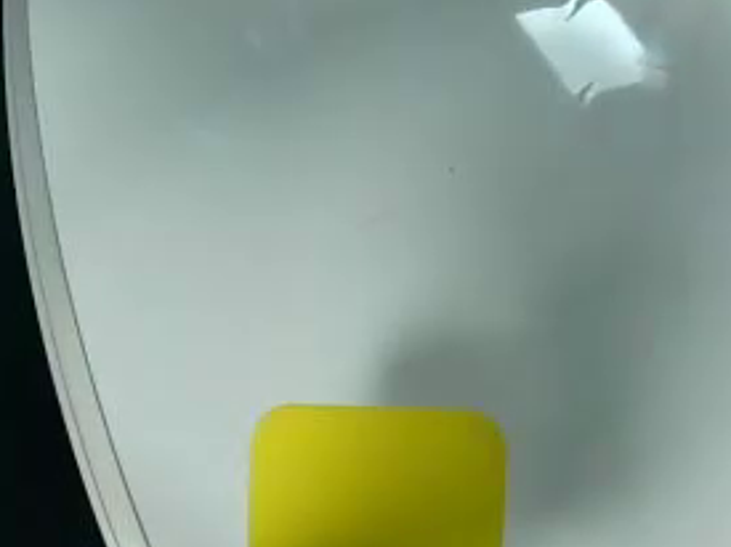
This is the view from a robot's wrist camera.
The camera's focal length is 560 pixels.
3D dist the point at 450,38 to the point at 81,112 (cm): 17.3
the point at 81,112 z-depth (cm): 24.0
closer to viewer the point at 259,503 vs the point at 450,38: point at 259,503
3D distance between the point at 705,200 and the point at 498,450 (cm): 18.3
viewer distance to the point at 283,41 (cm): 24.3
3D dist the point at 259,503 to the point at 283,41 (cm): 21.5
the point at 620,150 z distance from camera (cm): 21.8
the point at 705,200 camera range (cm): 21.0
